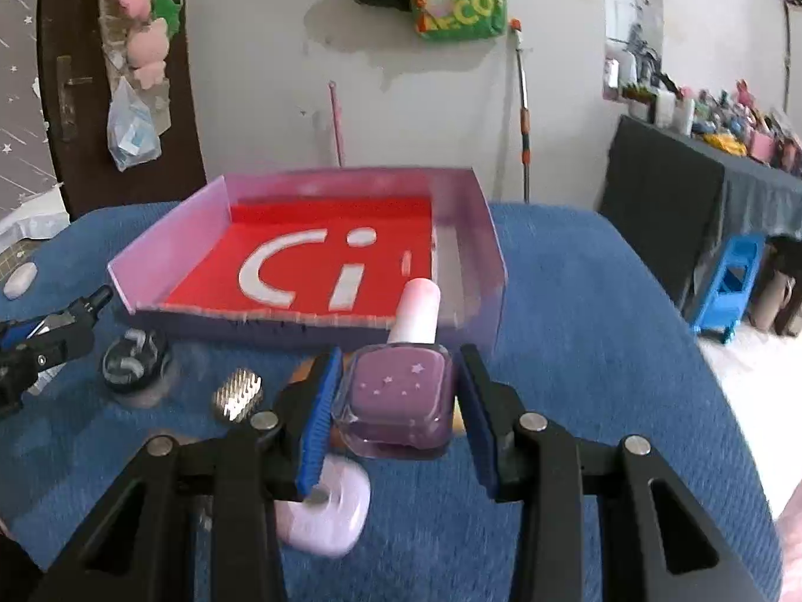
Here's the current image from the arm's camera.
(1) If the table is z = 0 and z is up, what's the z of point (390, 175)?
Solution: 2.2 in
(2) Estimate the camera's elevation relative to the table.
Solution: 7.3 in
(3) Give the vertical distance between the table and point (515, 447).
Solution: 4.5 in
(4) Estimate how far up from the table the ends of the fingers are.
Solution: 3.4 in
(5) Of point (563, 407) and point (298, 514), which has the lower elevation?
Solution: point (563, 407)
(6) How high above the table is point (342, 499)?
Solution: 0.9 in
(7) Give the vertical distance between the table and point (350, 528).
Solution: 0.7 in
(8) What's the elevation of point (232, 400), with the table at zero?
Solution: 0.8 in
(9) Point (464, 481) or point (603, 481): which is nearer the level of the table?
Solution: point (464, 481)
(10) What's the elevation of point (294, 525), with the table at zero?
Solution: 0.8 in
